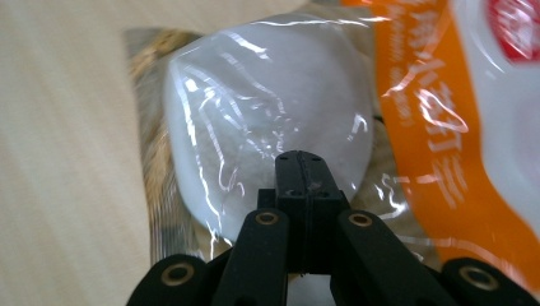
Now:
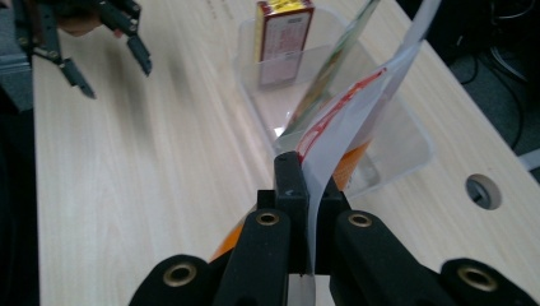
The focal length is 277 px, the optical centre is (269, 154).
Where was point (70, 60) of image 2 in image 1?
out of view
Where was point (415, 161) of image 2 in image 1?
out of view
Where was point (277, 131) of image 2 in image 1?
out of view
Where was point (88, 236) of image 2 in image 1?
out of view
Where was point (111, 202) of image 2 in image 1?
out of view
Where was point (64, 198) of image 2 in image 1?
out of view
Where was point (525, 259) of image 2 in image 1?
out of view
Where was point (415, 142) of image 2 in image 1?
out of view
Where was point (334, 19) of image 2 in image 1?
out of view
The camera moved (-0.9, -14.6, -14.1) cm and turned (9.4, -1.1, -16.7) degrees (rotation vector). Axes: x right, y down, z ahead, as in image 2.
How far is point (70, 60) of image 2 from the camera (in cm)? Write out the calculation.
Same point in image 1: out of view, so can't triangulate
Estimated depth ≈ 25.7 cm
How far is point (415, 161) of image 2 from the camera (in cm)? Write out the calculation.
Same point in image 1: out of view, so can't triangulate
Estimated depth ≈ 29.6 cm
